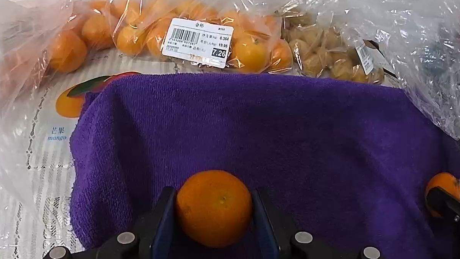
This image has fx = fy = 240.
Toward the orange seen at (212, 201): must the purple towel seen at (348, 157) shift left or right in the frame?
left
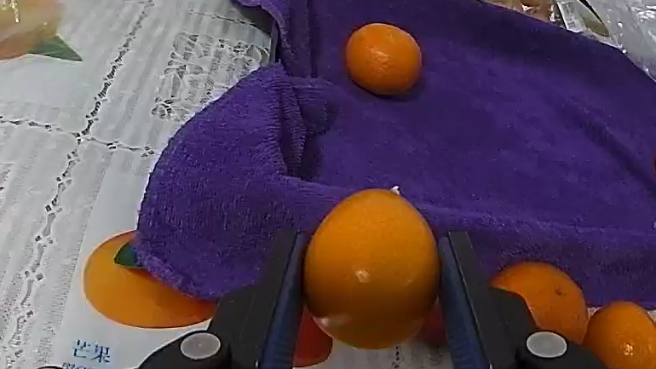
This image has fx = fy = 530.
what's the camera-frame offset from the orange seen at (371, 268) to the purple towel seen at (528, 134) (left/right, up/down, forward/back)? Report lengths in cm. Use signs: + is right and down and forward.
[9.2, -1.9, 19.3]
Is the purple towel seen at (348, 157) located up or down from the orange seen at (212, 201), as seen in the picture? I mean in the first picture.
up
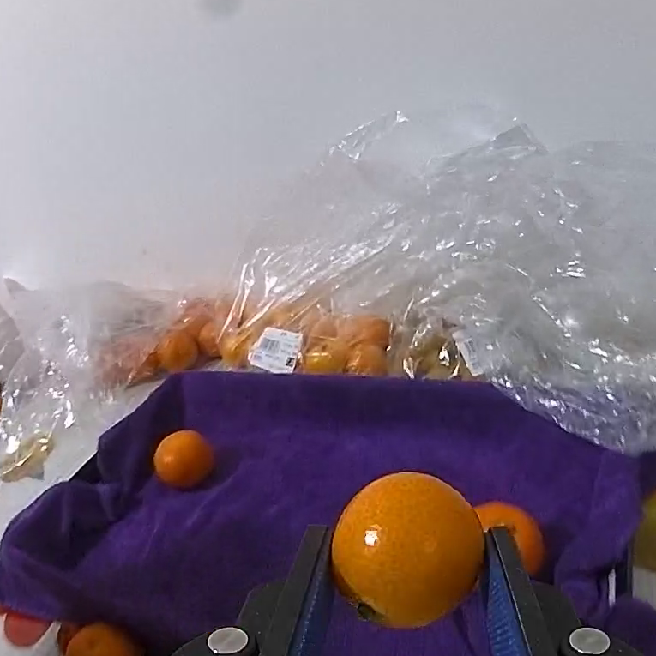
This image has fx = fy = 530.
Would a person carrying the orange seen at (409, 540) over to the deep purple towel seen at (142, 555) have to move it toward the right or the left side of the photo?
left
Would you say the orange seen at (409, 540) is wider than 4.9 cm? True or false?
false
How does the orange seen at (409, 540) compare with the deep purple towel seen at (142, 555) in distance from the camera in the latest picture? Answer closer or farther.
closer
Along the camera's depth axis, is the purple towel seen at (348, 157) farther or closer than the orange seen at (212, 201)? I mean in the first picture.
farther
